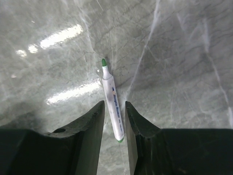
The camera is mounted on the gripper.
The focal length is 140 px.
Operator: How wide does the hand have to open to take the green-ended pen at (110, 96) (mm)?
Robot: 12 mm
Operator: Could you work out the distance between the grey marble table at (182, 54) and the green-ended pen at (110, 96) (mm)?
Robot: 87 mm
